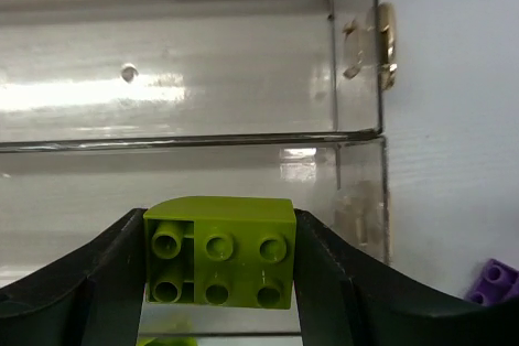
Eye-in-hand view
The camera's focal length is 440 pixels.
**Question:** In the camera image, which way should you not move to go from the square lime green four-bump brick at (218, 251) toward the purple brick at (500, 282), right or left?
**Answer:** Left

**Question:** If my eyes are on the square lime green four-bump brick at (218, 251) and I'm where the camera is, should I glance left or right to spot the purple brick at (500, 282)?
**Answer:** Right

